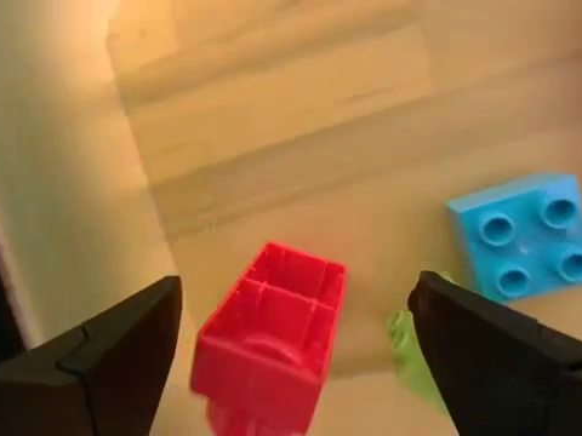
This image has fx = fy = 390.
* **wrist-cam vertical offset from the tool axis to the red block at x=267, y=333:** Down 11 mm.
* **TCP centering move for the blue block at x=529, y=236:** Right 68 mm, up 13 mm.
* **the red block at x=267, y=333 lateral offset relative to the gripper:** Left 8 mm.
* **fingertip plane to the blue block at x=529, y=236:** 8 mm.
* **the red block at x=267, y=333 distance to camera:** 109 mm.
